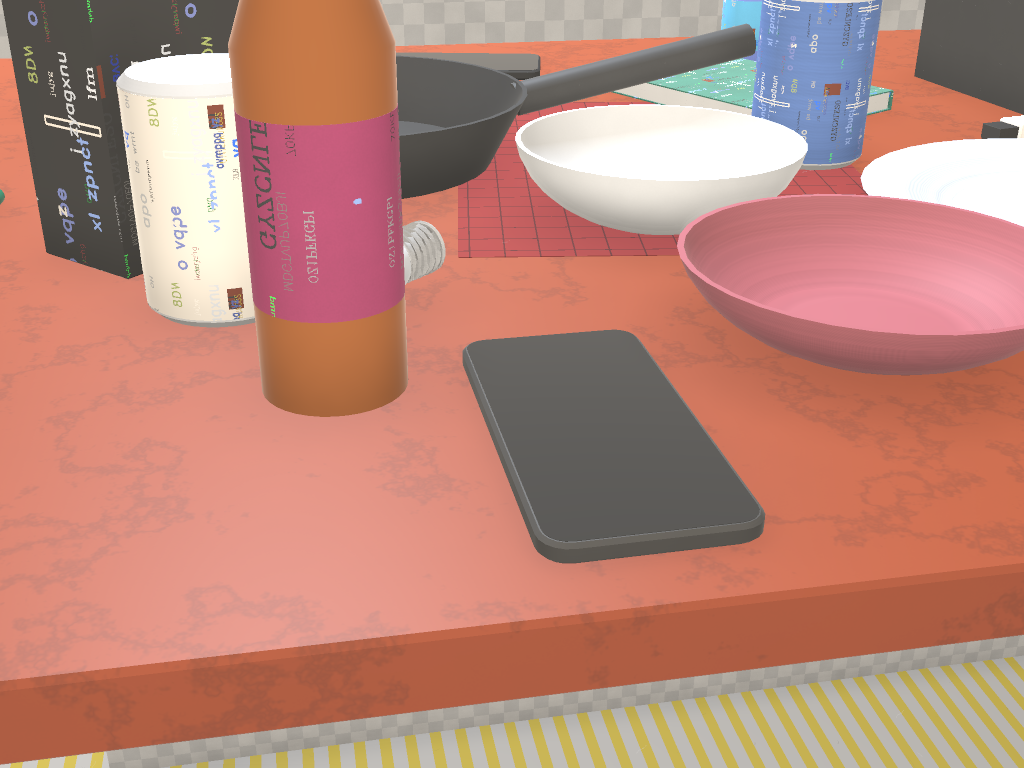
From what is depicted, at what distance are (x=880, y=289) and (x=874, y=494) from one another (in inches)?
7.43

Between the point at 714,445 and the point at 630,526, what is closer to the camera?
the point at 630,526

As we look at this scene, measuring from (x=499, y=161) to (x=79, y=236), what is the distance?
0.946ft

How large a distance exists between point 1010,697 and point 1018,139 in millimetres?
1166

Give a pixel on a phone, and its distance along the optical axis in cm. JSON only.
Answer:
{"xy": [605, 449], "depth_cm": 43.1}

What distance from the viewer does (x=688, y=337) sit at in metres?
0.54

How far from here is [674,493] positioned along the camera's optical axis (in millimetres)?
404

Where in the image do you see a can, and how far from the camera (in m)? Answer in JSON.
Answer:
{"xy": [187, 188], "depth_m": 0.514}

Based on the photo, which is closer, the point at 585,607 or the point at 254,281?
the point at 585,607

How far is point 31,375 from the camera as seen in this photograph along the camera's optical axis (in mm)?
502

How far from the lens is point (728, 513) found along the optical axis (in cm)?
39.3

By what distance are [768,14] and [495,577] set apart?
50.8cm

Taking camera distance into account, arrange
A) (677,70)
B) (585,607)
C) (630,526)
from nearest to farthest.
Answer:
(585,607) < (630,526) < (677,70)

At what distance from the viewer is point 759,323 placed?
1.573ft

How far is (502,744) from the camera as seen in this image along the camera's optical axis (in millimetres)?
1620

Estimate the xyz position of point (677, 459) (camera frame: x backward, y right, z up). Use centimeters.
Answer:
(-42.4, 5.9, -2.7)

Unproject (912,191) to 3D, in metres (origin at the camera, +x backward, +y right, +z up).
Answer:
(-0.700, 0.234, 0.112)

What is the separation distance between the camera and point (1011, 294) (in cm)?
54.4

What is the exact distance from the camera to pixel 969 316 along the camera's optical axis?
0.55m
